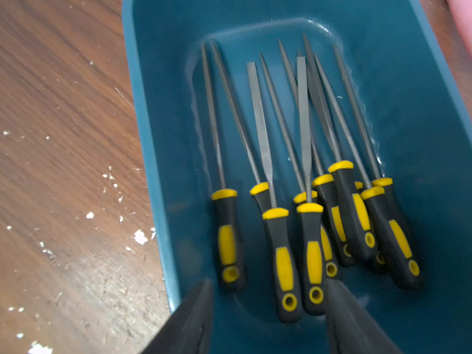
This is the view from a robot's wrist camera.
Q1. How far across, left or right, is the teal storage box located at (454, 322) from the jaws? Answer in cm. Round it. Tell me briefly.
A1. Best guess: 10 cm to the right.

Q2. Homework: given the wrist camera view, must the robot's hand move up or down to point directly at the teal storage box located at (454, 322)? Tell me briefly.
A2. Head down to aim at the teal storage box located at (454, 322).

Q3. For this image, determine the depth of the teal storage box located at (454, 322). Answer in cm. Round it. Tell me briefly.
A3. Its depth is about 12 cm.

